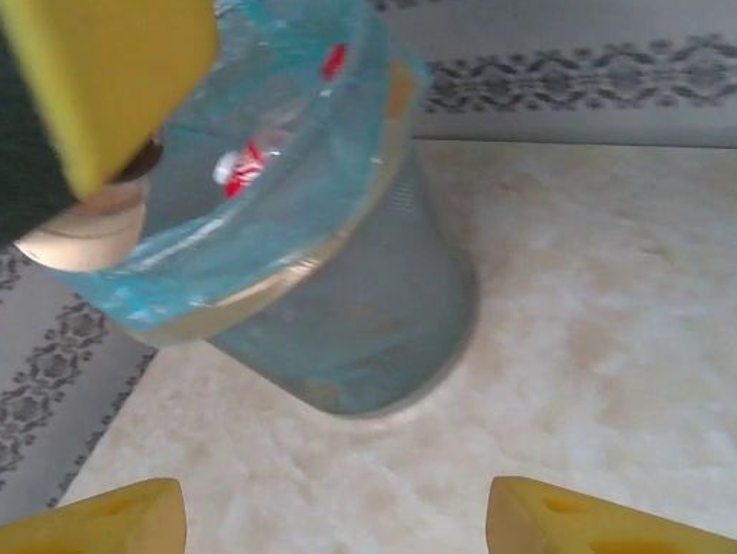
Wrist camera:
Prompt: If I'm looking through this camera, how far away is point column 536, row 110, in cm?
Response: About 58.0 centimeters.

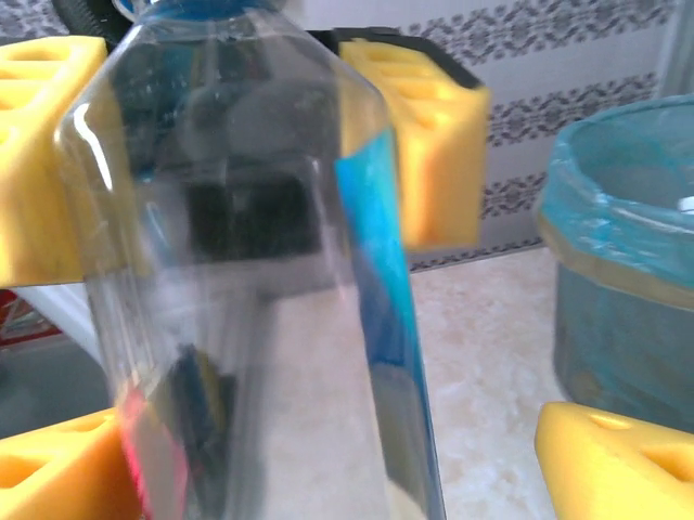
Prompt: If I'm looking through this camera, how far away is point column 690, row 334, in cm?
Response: About 32.2 centimeters.

